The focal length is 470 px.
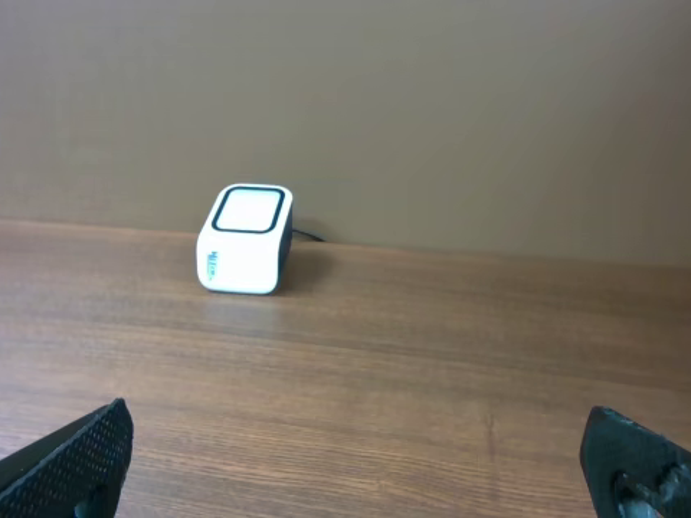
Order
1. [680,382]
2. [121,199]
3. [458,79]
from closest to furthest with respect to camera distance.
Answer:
[680,382] → [458,79] → [121,199]

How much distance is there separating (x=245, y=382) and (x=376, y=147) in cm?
32.9

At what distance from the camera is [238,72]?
0.560 metres

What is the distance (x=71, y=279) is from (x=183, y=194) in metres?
0.178

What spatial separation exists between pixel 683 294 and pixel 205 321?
0.540 metres

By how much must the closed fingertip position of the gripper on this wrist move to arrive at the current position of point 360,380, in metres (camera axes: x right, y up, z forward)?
(0.011, -0.067, 0.296)

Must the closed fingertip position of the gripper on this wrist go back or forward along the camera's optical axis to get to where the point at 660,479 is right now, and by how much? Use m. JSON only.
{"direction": "back", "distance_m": 0.025}

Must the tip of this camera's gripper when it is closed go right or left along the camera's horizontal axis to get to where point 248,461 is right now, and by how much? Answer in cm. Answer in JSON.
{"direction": "left", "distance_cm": 6.7}

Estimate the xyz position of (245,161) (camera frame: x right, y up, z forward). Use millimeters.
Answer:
(-129, 126, 607)

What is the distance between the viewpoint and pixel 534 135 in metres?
0.545

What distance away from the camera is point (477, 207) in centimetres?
59.3

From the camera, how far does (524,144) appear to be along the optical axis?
55.1cm

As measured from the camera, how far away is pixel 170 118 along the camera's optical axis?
1.953ft

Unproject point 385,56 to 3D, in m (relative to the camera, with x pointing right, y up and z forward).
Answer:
(0.045, 0.231, 0.529)

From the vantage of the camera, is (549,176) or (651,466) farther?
(549,176)

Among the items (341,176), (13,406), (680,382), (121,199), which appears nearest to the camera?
(13,406)

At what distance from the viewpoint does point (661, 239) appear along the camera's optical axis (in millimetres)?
578

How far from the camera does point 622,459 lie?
80 mm

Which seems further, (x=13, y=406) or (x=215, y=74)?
(x=215, y=74)

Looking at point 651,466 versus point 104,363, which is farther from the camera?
point 104,363

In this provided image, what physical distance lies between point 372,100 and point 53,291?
1.360 feet

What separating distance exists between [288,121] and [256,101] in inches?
1.76

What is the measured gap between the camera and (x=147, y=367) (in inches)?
15.70

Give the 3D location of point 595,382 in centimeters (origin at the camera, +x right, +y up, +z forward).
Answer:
(21.4, -10.6, 39.4)

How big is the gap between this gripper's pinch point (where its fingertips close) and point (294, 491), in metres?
0.232

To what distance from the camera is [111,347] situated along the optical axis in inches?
16.63

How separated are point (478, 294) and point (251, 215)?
271mm
